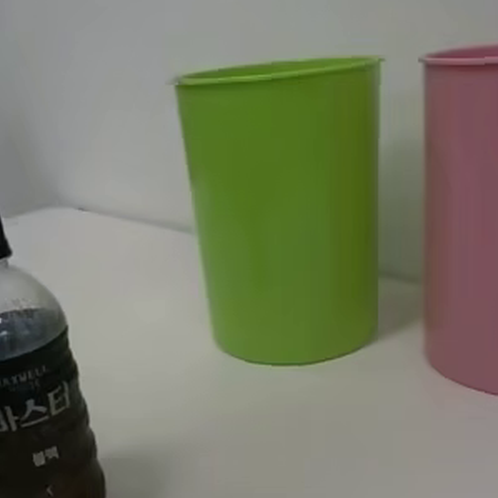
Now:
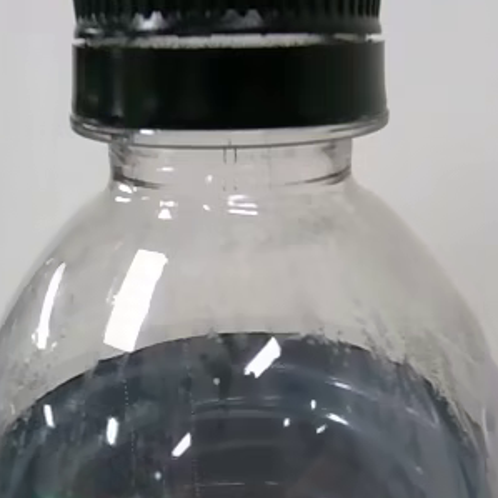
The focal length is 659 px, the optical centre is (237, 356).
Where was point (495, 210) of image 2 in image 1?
out of view
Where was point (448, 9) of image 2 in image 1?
out of view
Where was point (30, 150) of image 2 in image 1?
out of view
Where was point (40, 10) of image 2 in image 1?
out of view
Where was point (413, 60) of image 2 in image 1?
out of view
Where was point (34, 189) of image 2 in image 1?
out of view
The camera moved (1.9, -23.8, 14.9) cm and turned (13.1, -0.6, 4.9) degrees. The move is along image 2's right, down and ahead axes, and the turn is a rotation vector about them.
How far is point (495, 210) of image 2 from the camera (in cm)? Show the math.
In image 1: out of view, so can't triangulate
Depth: about 37.0 cm
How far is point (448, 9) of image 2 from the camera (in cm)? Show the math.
In image 1: out of view, so can't triangulate
Depth: about 35.6 cm
